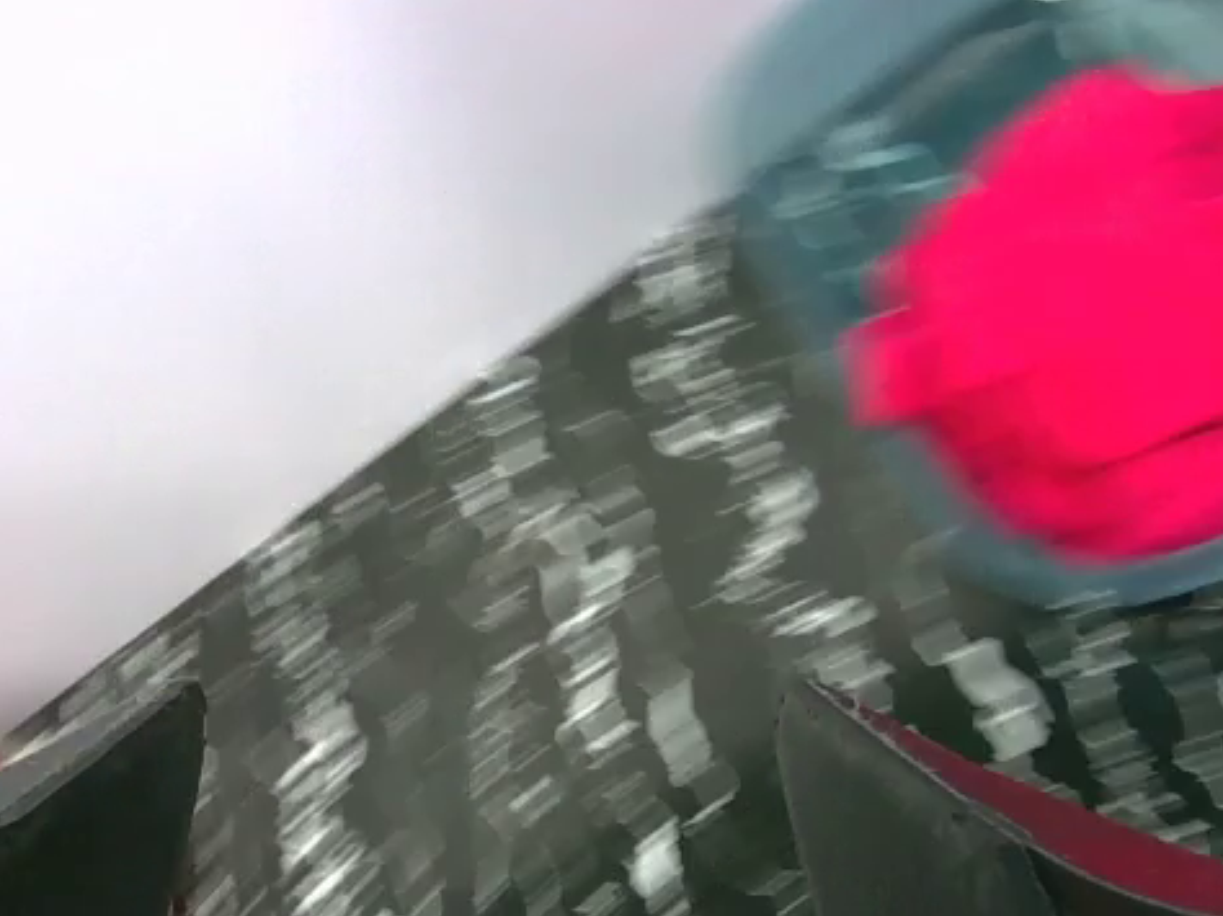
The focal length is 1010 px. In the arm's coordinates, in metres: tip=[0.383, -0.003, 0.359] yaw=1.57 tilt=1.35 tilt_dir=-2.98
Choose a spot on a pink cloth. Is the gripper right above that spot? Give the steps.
Pink cloth: at (1092, 334)
Spot straight below the gripper: (998, 914)
Gap right in the picture ≈ 0.089 m
Gap up in the picture ≈ 0.205 m
Picture right, in the arm's axes = (cos(yaw), sin(yaw)) = (cos(1.57), sin(1.57)) = (0.001, 1.000)
Picture up, in the arm's axes = (-sin(yaw), cos(yaw)) = (-1.000, 0.001)
Move = gap right · picture right + gap up · picture up = 0.089 · (0.001, 1.000) + 0.205 · (-1.000, 0.001) = (-0.205, 0.089) m
New position = tip + move = (0.383, -0.003) + (-0.205, 0.089) = (0.178, 0.086) m
Distance to move = √((-0.205)² + 0.089²) = 0.223 m
Lined up (within 0.02 m)? 0.223 ≥ 0.02, so no
